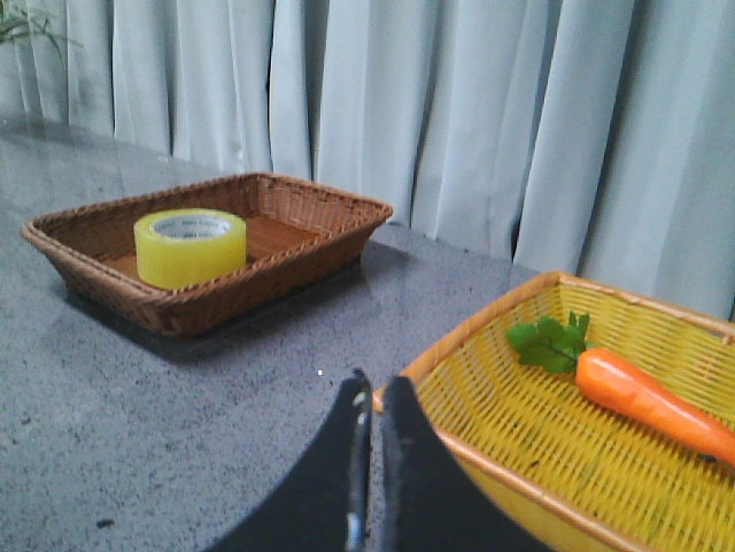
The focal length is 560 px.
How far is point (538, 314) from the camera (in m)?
0.499
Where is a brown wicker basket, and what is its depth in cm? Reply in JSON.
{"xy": [325, 219], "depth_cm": 72.6}
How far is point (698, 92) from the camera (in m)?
0.559
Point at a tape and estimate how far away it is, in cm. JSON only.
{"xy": [185, 246], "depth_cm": 54.0}
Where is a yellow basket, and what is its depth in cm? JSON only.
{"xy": [590, 480], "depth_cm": 37.2}
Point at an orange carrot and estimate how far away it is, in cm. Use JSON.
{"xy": [609, 378], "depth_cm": 42.5}
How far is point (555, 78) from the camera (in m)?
0.621
